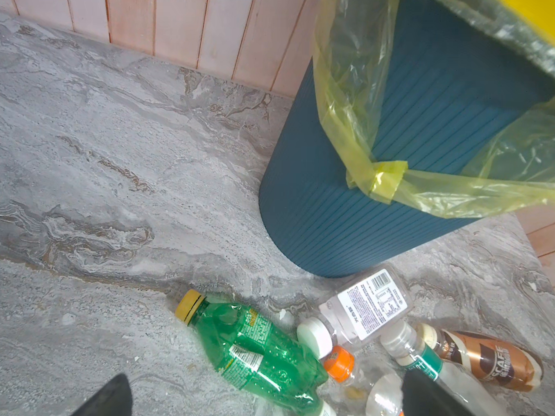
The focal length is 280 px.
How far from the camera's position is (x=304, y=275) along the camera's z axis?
0.360 metres

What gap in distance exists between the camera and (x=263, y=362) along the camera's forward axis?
0.245m

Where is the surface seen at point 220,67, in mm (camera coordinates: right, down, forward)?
(-104, -233, 509)

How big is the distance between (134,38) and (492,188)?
20.43 inches

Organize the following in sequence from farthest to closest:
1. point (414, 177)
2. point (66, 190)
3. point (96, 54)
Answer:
1. point (96, 54)
2. point (66, 190)
3. point (414, 177)

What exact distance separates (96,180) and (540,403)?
0.691 m

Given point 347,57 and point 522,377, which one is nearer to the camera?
point 347,57

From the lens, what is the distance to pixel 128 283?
27.4 centimetres

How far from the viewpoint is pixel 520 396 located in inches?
15.99

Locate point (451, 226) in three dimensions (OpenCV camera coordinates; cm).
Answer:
(14.9, 1.6, 24.3)

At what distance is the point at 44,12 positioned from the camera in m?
0.412

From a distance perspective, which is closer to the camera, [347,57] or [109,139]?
[347,57]

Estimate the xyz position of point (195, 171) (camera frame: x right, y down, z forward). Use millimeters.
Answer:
(-111, -44, 373)

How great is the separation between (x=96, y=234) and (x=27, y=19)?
13.08 inches

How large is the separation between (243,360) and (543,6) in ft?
0.880

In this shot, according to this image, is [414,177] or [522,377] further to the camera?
[522,377]

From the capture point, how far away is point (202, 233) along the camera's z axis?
333mm

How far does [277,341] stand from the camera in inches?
10.56

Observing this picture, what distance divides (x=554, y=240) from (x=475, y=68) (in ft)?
2.438

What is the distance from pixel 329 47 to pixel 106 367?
0.306m

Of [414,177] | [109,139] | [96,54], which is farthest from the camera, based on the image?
[96,54]

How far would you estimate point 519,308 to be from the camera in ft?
1.650

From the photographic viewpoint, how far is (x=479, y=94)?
0.498 feet
